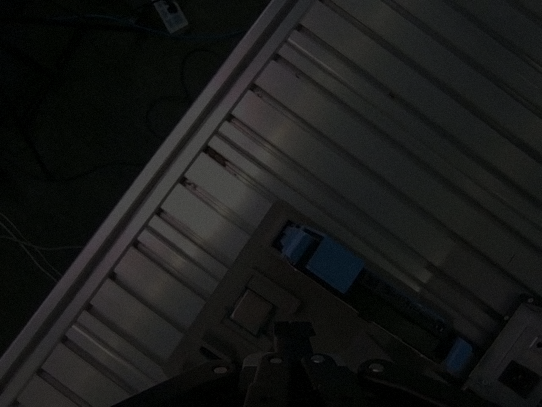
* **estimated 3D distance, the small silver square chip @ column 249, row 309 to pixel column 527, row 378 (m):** 0.254
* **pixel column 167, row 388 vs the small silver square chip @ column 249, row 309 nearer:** pixel column 167, row 388
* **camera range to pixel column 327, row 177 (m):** 0.345
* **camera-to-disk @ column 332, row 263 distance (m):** 0.183
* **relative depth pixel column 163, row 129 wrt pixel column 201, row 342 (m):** 0.875
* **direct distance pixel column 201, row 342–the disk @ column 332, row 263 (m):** 0.184
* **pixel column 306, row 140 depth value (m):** 0.347
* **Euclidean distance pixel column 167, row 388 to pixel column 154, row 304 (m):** 0.262
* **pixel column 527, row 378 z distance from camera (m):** 0.294
